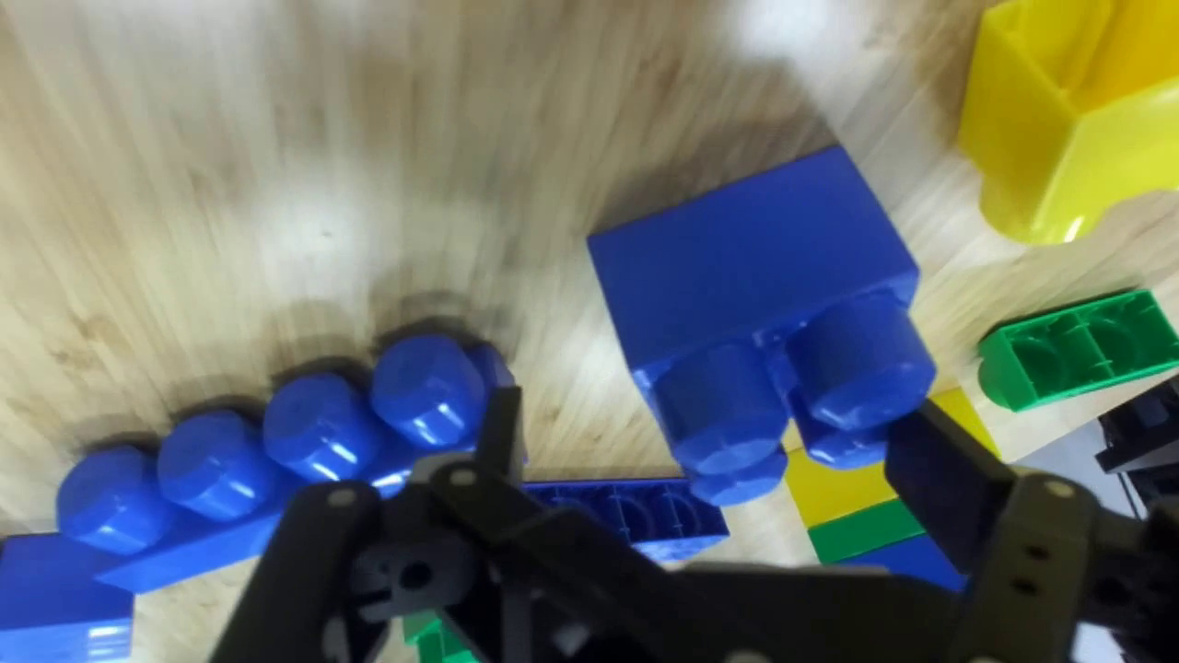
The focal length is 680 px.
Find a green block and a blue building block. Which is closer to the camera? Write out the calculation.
Green block: pixel (1099, 343), depth ≈ 26.4 cm
Blue building block: pixel (63, 613), depth ≈ 20.9 cm
Comparison: 20.9 < 26.4
Closer: blue building block
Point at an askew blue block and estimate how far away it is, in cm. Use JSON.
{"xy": [648, 509], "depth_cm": 31.5}
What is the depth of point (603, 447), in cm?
26.9
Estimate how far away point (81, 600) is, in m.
0.213
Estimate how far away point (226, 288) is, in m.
0.140
